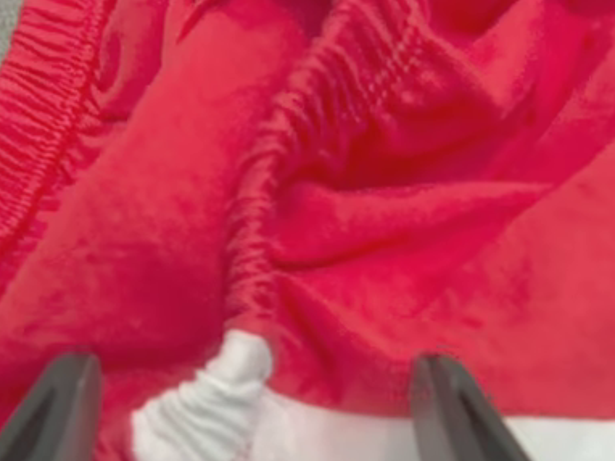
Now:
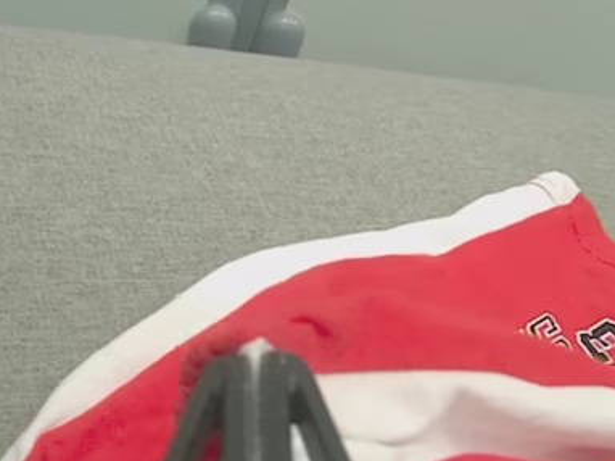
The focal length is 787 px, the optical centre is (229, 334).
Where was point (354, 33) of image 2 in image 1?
out of view
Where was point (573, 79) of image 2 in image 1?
out of view
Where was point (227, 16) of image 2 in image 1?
out of view
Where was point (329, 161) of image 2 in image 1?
out of view
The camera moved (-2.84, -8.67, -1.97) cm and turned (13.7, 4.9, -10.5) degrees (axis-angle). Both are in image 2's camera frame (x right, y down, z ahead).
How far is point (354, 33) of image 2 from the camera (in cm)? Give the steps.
Same point in image 1: out of view, so can't triangulate
Depth by eye: about 73.5 cm
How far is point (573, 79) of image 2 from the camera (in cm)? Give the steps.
Same point in image 1: out of view, so can't triangulate
Depth by eye: about 84.1 cm
